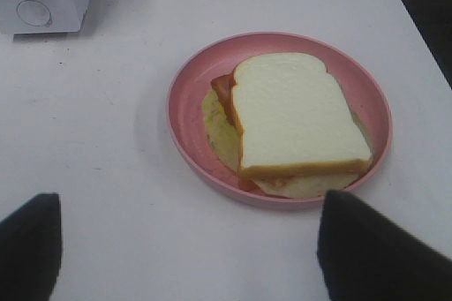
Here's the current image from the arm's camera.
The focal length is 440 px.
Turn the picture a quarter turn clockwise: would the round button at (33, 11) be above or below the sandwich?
Above

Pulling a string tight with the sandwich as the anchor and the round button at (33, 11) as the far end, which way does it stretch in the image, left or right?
Left

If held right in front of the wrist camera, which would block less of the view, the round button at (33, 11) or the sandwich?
The round button

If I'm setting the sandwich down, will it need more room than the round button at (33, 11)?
Yes

